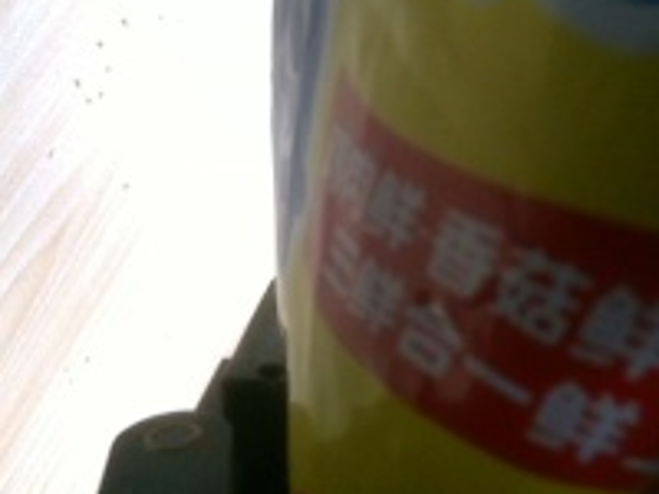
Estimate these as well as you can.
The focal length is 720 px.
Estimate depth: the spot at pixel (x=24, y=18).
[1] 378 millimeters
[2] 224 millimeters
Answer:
2
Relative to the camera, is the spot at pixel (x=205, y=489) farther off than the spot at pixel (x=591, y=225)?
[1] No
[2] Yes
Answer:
2
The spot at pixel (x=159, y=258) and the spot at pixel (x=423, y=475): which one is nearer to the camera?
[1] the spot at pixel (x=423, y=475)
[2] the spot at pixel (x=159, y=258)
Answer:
1
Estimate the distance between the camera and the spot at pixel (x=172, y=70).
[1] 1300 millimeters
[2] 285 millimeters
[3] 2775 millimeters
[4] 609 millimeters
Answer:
2
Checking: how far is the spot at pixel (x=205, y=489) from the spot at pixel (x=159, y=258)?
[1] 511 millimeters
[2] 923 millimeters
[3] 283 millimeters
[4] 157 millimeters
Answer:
3
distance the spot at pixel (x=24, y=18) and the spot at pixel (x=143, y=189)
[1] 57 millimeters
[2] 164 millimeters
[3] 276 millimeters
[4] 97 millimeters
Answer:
4
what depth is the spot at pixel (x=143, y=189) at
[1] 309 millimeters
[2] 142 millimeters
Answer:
1
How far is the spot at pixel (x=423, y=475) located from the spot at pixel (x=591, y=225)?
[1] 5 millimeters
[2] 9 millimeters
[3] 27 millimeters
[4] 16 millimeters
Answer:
3
